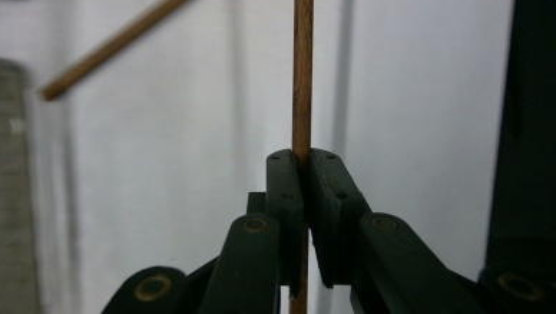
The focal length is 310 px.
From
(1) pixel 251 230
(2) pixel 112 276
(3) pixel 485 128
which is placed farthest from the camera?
(2) pixel 112 276

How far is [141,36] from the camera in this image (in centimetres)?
15.6

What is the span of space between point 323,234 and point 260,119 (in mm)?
88

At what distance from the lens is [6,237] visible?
5.95 inches

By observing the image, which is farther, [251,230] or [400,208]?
[400,208]

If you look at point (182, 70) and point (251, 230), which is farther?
point (182, 70)

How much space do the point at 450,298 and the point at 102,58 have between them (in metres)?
0.177

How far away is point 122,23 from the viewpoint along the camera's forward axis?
0.513 feet

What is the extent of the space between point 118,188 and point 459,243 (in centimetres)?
17.7

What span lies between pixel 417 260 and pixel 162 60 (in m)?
0.147

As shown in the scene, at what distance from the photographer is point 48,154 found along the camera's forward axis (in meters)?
0.166

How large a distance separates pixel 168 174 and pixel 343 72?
0.103 metres

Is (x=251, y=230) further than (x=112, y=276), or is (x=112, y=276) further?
(x=112, y=276)

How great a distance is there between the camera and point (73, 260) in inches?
6.75

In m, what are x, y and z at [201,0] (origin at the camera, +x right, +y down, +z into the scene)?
(-0.038, -0.077, 0.152)

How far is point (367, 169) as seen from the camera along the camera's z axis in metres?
0.154

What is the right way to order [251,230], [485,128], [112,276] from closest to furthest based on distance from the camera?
[251,230] < [485,128] < [112,276]

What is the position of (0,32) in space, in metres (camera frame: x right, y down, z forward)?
(-0.147, -0.066, 0.162)

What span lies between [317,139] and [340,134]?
0.038 ft

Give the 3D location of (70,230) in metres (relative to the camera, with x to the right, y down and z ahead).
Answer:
(-0.114, 0.040, 0.170)

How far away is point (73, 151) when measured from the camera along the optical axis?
165mm

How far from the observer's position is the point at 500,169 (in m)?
0.189

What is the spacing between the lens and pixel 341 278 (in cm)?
7.5
